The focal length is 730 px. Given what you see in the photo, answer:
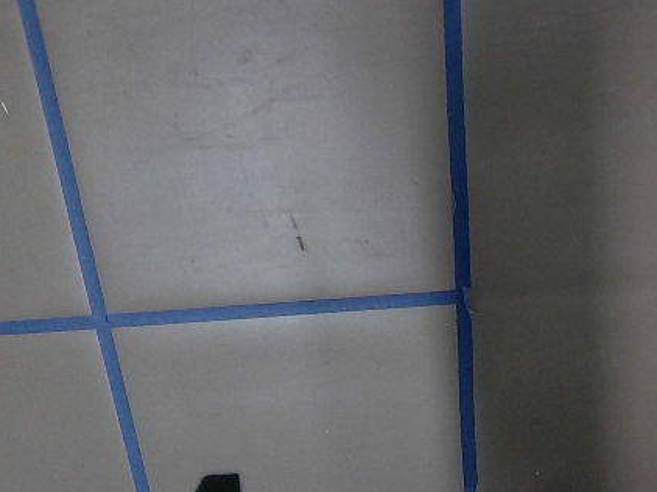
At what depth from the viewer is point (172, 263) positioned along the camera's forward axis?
0.477 meters

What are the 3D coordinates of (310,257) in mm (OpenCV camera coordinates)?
(-11, 8, 467)

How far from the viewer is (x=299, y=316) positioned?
0.483m

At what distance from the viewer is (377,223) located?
1.494ft

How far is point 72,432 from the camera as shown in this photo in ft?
1.741

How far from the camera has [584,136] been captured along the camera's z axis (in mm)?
425

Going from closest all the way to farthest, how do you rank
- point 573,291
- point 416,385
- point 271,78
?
point 271,78 < point 573,291 < point 416,385

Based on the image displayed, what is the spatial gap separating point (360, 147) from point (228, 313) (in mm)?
142

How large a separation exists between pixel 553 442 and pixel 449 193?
0.656ft

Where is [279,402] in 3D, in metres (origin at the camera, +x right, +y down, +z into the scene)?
(-0.034, 0.108, 0.507)

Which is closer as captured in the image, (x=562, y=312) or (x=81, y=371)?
(x=562, y=312)

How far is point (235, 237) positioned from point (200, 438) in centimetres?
15.5

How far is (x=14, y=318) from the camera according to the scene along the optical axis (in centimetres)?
50.1

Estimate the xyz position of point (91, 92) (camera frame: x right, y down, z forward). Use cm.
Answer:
(-13.8, -9.0, 44.2)

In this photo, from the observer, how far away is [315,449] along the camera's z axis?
51.9 cm

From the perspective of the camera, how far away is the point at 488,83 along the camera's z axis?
41.9cm

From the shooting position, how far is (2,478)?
550 millimetres

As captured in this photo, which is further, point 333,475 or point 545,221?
point 333,475

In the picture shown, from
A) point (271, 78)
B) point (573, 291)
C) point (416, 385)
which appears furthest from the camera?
point (416, 385)

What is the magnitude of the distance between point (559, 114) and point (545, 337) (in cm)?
14.8

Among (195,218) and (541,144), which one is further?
(195,218)

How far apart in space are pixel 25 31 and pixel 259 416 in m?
0.282

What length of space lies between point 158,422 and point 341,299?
0.162 metres
